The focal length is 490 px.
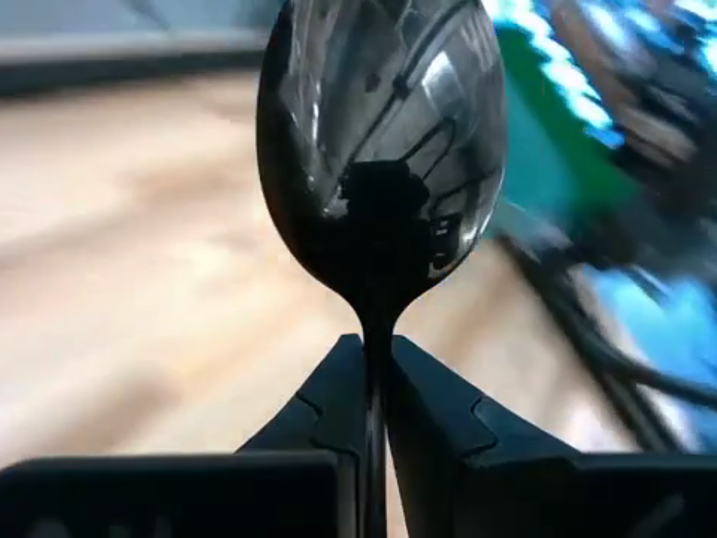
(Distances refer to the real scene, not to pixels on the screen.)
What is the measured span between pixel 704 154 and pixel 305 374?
0.274 m

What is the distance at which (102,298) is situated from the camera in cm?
28.7

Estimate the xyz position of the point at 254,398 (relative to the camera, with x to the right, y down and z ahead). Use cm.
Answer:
(-7.1, 8.8, 32.6)

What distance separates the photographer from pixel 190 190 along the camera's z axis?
0.366 metres

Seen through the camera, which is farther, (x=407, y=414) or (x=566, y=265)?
(x=566, y=265)

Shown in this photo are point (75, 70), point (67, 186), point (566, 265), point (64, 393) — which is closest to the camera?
point (64, 393)

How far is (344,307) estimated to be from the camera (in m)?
0.419

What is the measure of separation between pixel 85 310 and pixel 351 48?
25.6 centimetres

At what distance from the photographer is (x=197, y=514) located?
0.035 m

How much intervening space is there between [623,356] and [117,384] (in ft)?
1.937

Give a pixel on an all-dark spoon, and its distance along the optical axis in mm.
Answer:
(381, 150), 92 mm

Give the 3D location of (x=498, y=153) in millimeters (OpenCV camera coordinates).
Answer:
(28, -23, 99)

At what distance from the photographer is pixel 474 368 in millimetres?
501

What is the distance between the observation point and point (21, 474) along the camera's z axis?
0.033 meters

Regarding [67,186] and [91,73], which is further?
[91,73]

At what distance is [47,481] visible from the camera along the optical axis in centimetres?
3.3

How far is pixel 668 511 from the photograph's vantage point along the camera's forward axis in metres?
0.037

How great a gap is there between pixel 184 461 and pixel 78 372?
0.892ft
